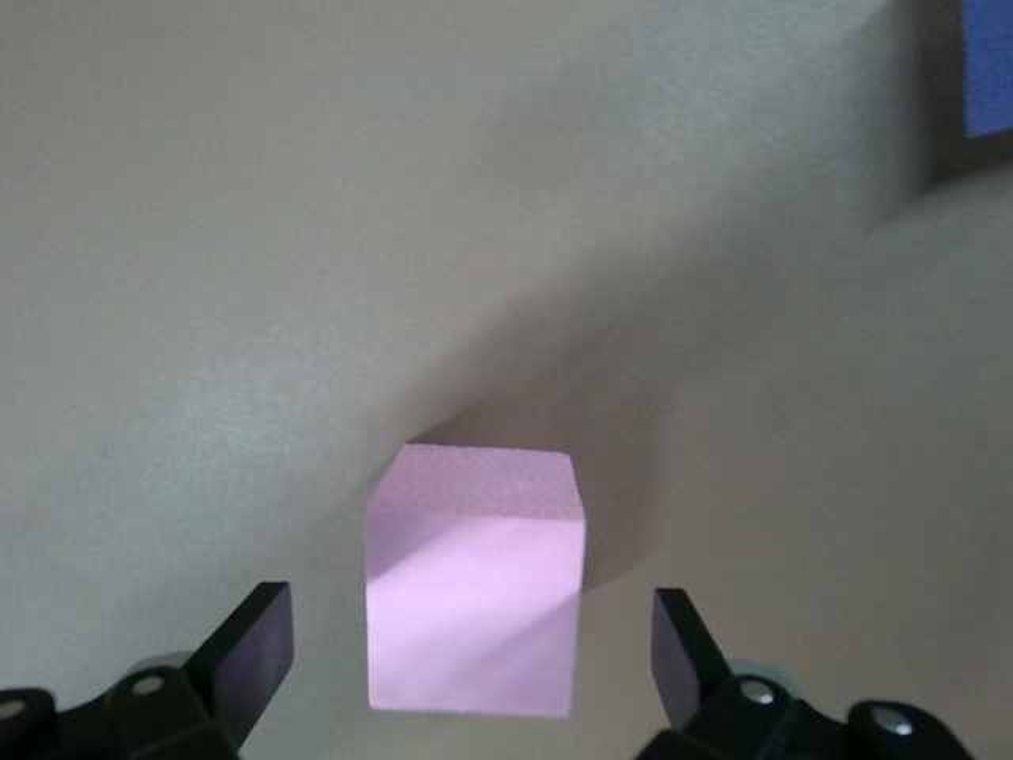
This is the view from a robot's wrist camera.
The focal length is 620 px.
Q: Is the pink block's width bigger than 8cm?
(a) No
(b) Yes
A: a
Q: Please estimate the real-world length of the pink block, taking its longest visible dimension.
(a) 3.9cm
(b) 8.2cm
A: b
